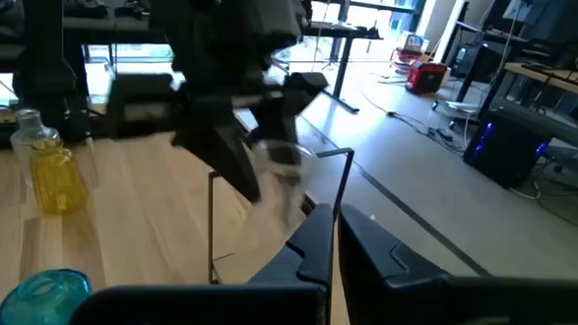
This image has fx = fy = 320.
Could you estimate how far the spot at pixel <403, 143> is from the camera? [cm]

Roughly 289.9 cm.

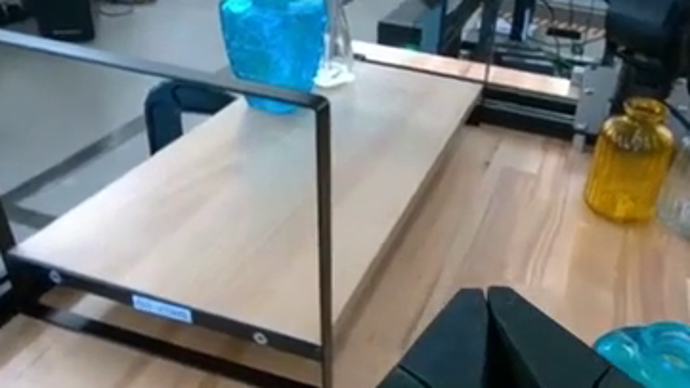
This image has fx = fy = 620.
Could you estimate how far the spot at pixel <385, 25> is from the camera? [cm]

Roughly 216.5 cm.

